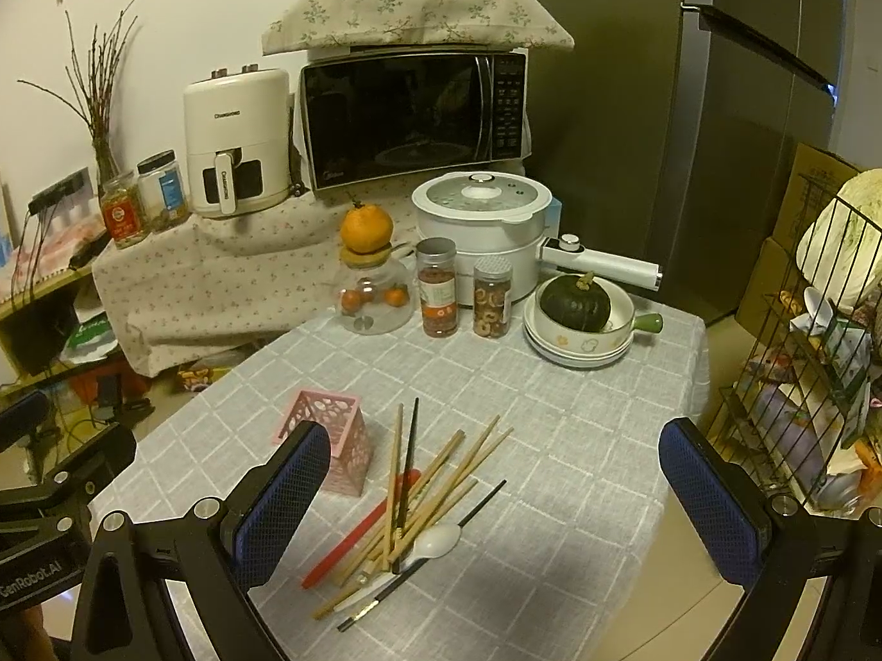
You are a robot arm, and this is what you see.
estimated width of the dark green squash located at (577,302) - 0.101 m
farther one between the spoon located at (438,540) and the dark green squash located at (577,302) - the dark green squash
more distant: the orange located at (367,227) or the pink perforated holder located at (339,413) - the orange
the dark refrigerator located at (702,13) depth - 0.484 m
